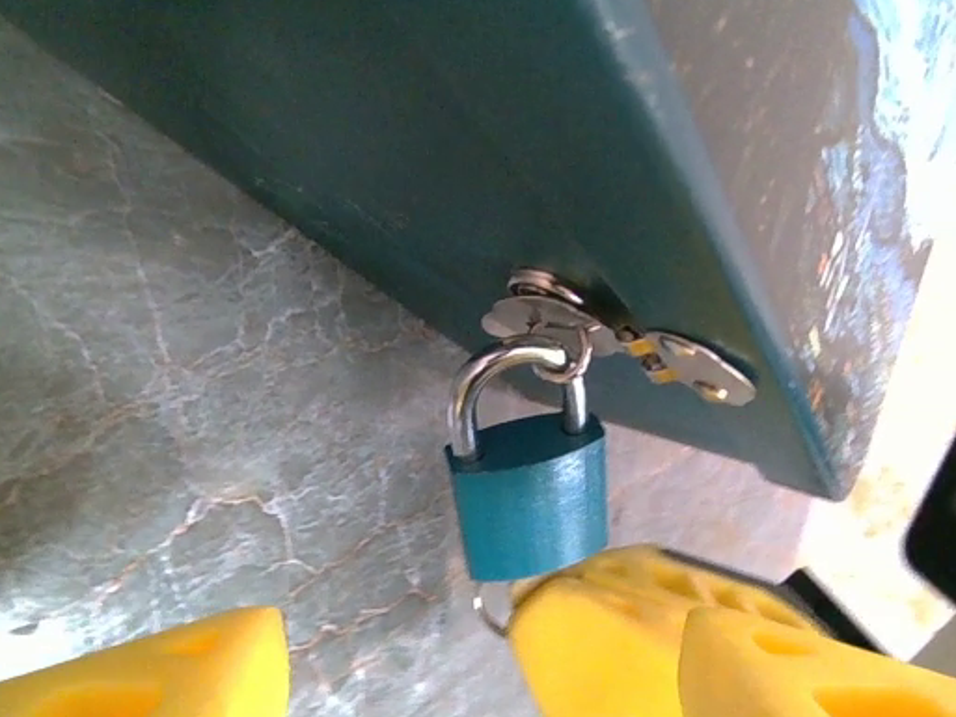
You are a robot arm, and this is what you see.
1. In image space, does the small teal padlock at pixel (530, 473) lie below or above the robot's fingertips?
above
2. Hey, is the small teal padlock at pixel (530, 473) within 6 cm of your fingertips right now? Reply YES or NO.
YES
